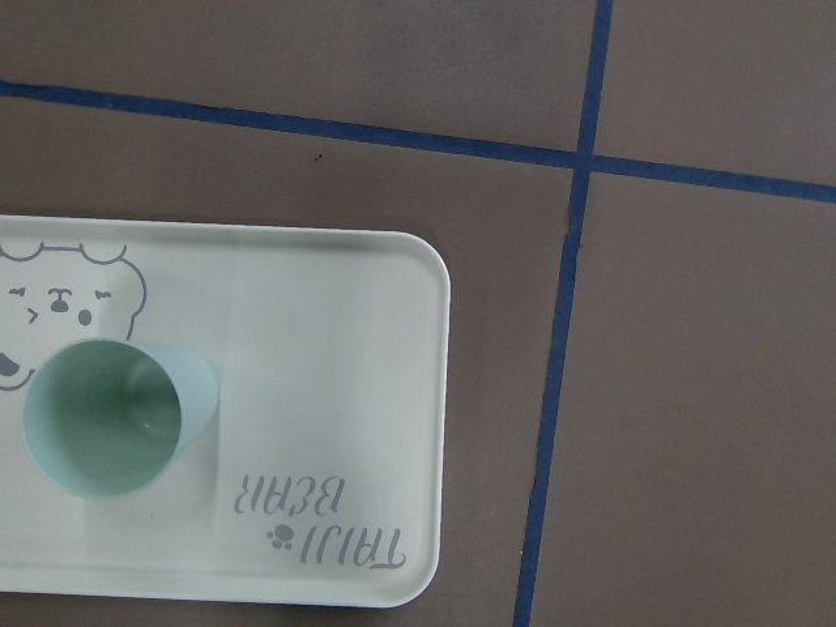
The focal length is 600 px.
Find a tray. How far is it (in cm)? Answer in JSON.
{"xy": [306, 499], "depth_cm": 36.5}
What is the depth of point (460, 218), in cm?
36.6
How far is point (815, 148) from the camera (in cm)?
36.7
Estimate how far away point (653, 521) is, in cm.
36.9
